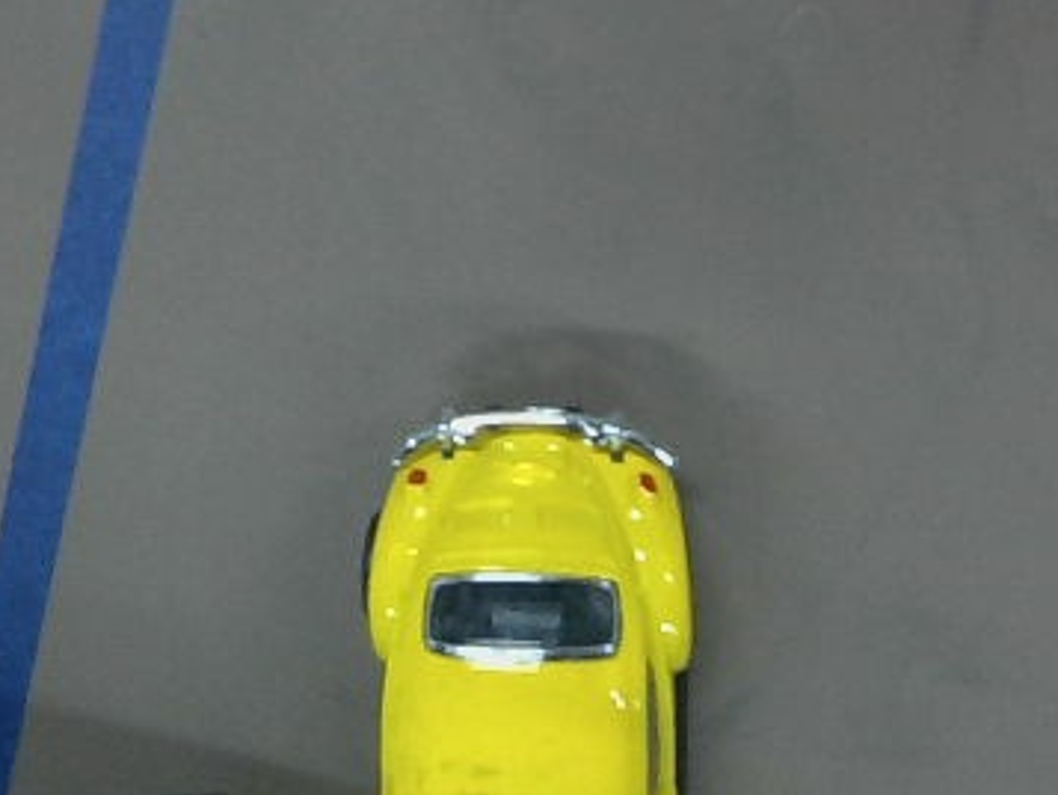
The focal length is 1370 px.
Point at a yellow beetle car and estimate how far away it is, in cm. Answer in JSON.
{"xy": [526, 553], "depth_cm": 18.8}
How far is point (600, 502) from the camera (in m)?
0.193
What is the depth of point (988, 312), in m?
0.206
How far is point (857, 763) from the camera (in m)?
0.217
